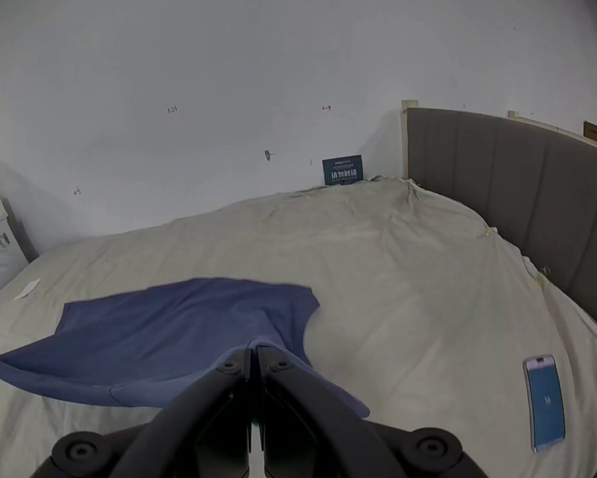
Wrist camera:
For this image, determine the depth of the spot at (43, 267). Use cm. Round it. That's 71 cm.
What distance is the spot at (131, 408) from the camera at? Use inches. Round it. The camera is 10 in from the spot at (131, 408).
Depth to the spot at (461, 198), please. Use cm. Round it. 64 cm, roughly.
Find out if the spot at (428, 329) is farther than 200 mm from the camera Yes
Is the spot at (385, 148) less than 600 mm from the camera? No
